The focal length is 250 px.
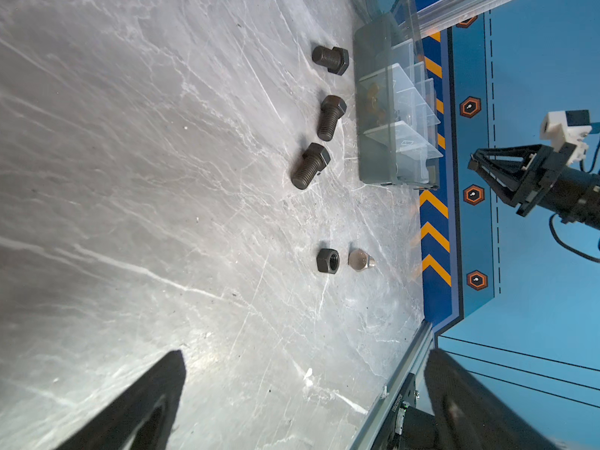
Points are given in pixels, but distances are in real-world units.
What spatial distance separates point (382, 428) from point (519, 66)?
724mm

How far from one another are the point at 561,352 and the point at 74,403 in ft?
2.64

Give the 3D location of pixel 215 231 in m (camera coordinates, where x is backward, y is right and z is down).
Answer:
(-0.171, -0.056, 0.004)

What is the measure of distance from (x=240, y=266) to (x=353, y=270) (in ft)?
0.60

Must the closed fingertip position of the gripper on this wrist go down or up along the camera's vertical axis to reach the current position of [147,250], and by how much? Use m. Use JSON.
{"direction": "up", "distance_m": 0.036}

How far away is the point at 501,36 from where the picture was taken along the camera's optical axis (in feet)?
1.79

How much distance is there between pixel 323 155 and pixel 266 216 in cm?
7.7

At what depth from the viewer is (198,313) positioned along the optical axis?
0.16m

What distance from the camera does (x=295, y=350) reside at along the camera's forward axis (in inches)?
9.21

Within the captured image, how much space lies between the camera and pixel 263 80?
20.5cm

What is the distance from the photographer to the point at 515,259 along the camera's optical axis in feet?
1.86

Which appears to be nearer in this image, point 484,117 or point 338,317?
point 338,317

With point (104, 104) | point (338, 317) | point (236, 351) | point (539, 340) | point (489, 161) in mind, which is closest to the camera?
point (104, 104)

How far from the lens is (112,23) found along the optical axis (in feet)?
0.41

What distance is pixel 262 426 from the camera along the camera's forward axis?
0.661 feet

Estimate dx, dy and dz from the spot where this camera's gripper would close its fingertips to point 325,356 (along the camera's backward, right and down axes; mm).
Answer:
(-178, 26, 83)

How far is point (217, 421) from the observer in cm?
17.1

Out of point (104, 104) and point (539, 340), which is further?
point (539, 340)

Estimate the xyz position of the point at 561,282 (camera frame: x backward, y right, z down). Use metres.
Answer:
(-0.524, 0.558, 0.114)

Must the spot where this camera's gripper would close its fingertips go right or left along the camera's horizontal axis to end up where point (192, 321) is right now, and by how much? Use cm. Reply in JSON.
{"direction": "left", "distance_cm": 6.8}

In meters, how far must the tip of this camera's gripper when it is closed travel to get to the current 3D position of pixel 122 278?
0.10

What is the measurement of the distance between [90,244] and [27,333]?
3.8 centimetres

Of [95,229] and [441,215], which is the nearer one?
[95,229]

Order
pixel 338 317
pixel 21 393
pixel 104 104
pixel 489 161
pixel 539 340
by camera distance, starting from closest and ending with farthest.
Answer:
pixel 21 393
pixel 104 104
pixel 338 317
pixel 489 161
pixel 539 340

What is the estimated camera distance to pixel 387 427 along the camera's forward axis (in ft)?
1.32

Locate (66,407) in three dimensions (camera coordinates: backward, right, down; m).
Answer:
(-0.114, -0.101, 0.074)

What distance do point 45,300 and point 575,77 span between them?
815mm
